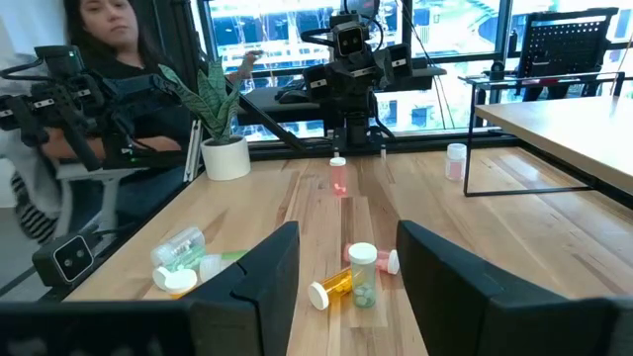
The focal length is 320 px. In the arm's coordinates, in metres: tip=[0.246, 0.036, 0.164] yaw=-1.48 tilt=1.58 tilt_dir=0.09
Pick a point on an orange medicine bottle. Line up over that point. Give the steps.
Orange medicine bottle: pixel (332, 288)
Going straight down, the gripper lands: below the image
Error right in the image ≈ -0.011 m
Error up in the image ≈ 0.172 m
Image right, in the arm's axes = (cos(yaw), sin(yaw)) = (cos(-1.48), sin(-1.48)) = (0.091, -0.996)
Image up, in the arm's axes = (-sin(yaw), cos(yaw)) = (0.996, 0.091)
Move = error right · image right + error up · image up = -0.011 · (0.091, -0.996) + 0.172 · (0.996, 0.091) = (0.170, 0.027) m
Goal = tip + move = (0.246, 0.036) + (0.170, 0.027) = (0.416, 0.063) m
Length of the move = √(0.170² + 0.027²) = 0.172 m
Lined up before moving (within 0.02 m)? 0.172 ≥ 0.02, so no
